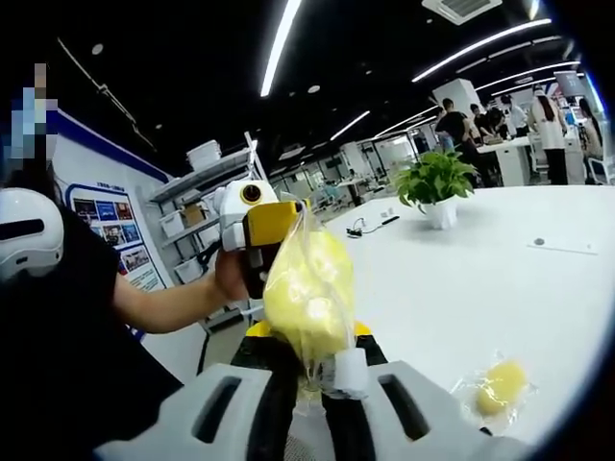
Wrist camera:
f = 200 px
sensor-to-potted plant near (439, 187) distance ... 2.0 feet
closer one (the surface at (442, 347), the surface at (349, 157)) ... the surface at (442, 347)
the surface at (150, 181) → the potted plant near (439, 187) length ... 10.7 feet
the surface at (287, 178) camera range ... 18.7 feet
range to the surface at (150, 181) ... 7.4 feet
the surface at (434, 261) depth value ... 1.8 feet
